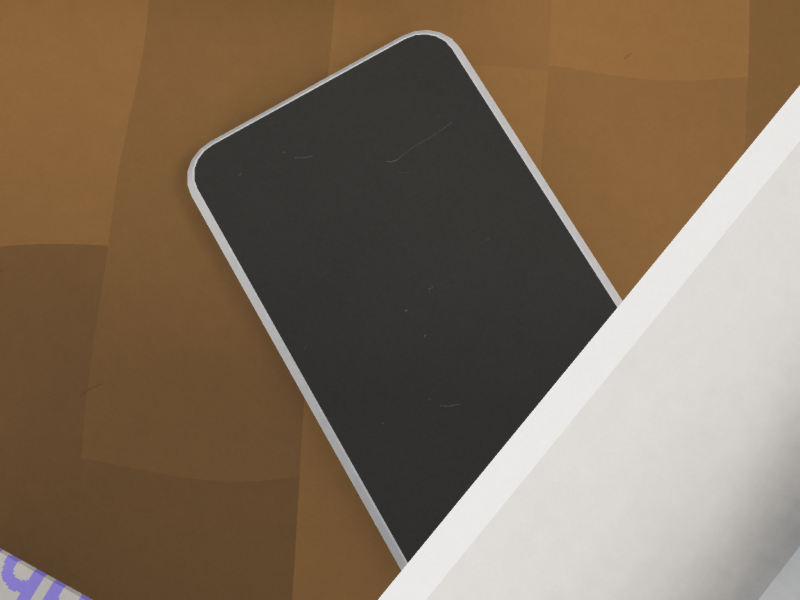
the phone at pixel column 404, row 271 to point column 767, row 439 depth separation - 5.3 in
spatial distance the phone at pixel column 404, row 271 to point column 232, row 418 - 2.0 in
camera range to point column 35, row 53 - 20.6 in
camera range to point column 232, row 418 - 19.0 in
